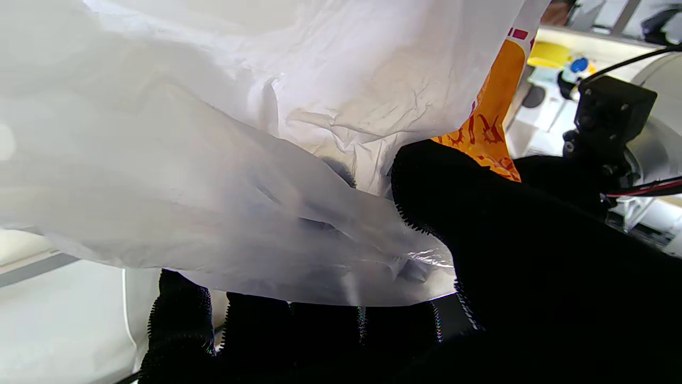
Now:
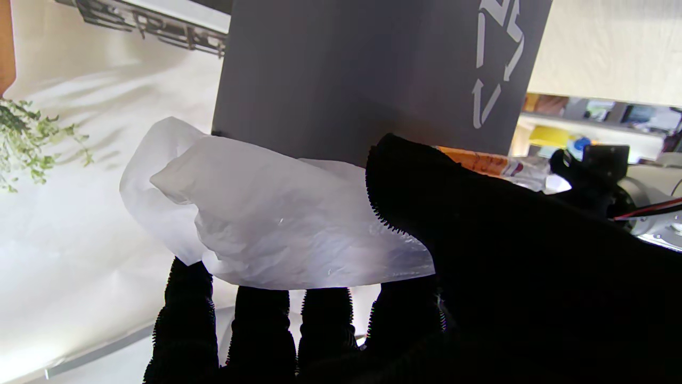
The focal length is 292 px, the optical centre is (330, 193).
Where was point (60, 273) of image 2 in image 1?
out of view
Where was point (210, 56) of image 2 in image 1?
out of view
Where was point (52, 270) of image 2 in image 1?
out of view
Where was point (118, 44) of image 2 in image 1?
out of view
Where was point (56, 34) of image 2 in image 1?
out of view
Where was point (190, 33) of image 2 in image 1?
out of view
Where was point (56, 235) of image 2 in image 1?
out of view
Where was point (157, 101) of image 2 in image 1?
out of view
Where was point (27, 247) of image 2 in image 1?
out of view
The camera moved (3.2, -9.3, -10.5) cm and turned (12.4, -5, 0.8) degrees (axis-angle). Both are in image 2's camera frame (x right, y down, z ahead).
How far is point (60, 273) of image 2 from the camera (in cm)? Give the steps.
Match in image 1: out of view, so can't triangulate
Depth by eye: about 42.9 cm
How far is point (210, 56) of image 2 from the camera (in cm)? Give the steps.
Match in image 1: out of view, so can't triangulate
Depth by eye: about 52.3 cm
